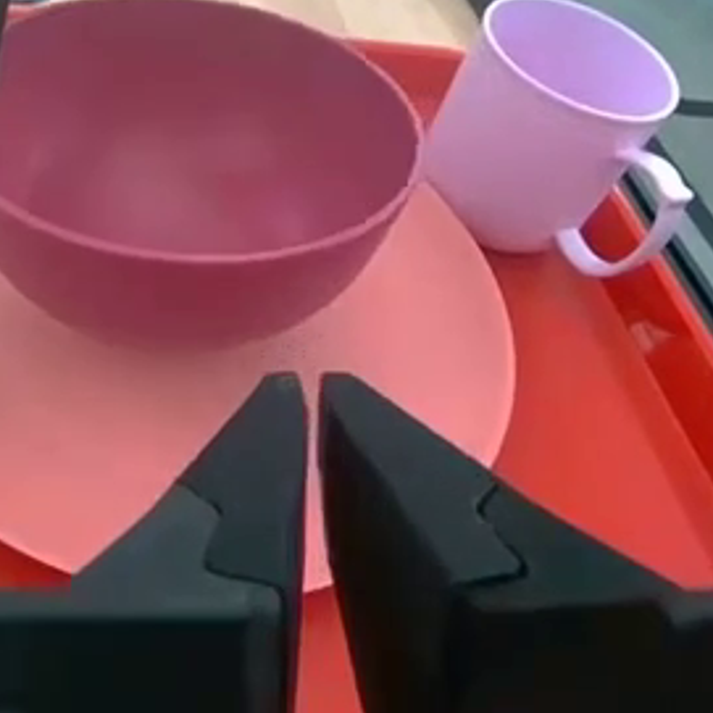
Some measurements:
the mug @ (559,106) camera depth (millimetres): 330
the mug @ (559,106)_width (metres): 0.104
